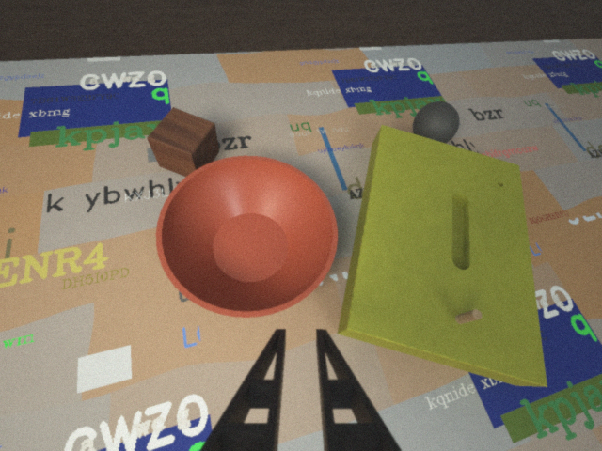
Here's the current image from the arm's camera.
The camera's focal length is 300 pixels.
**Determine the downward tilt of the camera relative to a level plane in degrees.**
62 deg

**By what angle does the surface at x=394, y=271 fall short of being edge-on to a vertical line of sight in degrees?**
90 deg

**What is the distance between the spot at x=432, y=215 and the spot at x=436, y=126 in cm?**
8.9 centimeters

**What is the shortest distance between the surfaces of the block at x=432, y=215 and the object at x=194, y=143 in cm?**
12.7 centimeters

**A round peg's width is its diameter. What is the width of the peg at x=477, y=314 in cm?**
0.6 centimeters

